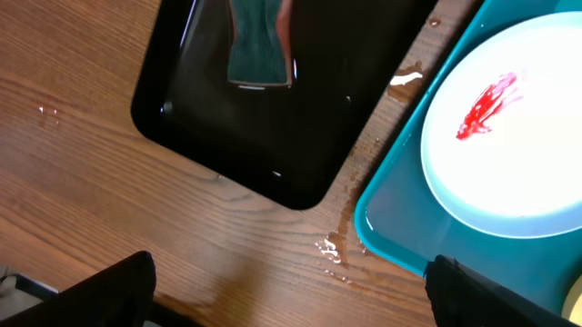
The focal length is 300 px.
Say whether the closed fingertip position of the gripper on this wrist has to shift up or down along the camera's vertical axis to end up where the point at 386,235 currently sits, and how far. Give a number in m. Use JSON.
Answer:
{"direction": "down", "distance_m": 0.040}

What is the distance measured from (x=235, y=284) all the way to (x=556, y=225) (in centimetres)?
33.2

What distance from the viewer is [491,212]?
28.1 cm

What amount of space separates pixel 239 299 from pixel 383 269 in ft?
0.576

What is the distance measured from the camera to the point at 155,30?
0.237 m

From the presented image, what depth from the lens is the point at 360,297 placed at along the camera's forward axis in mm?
337

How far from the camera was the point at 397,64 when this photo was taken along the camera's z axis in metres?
0.253

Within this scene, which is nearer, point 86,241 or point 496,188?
point 496,188

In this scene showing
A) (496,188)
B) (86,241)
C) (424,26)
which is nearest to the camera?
(424,26)

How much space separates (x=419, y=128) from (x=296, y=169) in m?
0.120

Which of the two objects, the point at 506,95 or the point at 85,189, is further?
the point at 85,189

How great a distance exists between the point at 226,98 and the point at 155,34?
0.254 ft

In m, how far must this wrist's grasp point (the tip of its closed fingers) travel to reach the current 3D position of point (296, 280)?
0.265

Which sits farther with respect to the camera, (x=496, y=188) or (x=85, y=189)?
(x=85, y=189)

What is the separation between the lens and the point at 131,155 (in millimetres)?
315

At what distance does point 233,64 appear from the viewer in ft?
0.817

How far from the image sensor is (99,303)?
6.9 cm

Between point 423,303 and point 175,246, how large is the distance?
0.292m

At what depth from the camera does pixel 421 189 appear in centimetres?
28.7

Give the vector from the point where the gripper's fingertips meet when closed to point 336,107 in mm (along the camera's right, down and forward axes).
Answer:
(42, -86, 176)

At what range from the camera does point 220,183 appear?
1.028ft

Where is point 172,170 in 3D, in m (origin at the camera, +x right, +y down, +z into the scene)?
(-0.128, 0.006, 0.314)

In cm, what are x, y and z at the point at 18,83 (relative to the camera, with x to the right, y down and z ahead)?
(-28.4, -8.5, 30.4)

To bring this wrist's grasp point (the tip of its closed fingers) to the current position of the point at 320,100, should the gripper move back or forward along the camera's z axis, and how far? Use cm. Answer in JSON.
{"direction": "forward", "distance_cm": 17.6}

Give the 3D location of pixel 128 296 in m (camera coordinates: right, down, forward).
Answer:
(-0.045, 0.036, 0.080)

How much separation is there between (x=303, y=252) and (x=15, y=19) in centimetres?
36.9

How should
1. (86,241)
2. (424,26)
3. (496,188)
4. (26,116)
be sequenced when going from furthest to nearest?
1. (86,241)
2. (26,116)
3. (496,188)
4. (424,26)
